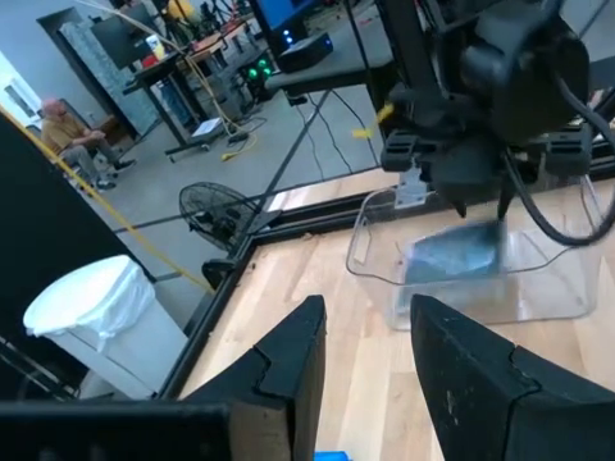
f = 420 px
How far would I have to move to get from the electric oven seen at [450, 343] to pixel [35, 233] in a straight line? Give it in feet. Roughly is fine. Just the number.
Not visible.
How much deeper does pixel [219, 179] sit in the image than pixel [463, 348]? Give it in feet. Roughly is fine. Just the number.
12
How far does pixel [149, 19] lie from the point of view of this shot? Give it in feet. Roughly is fine. Just the number.
15
